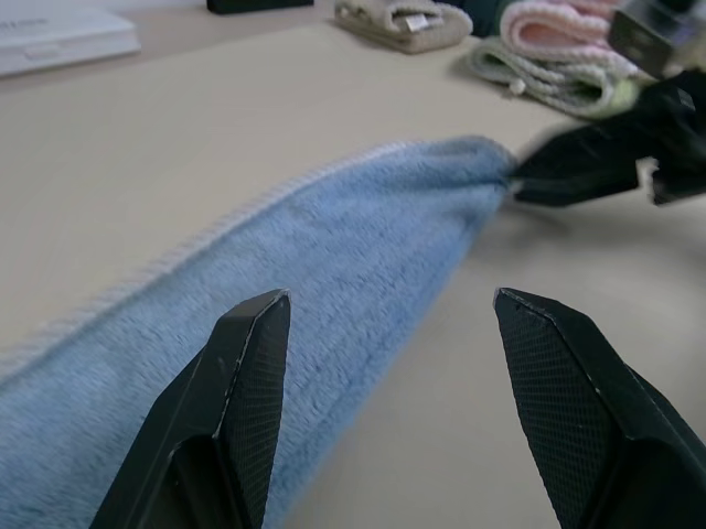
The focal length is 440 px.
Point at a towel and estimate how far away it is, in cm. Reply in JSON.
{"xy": [410, 27], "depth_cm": 49.1}
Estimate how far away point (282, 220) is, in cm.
22.4
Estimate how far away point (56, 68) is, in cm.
39.8
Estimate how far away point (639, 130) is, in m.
0.218
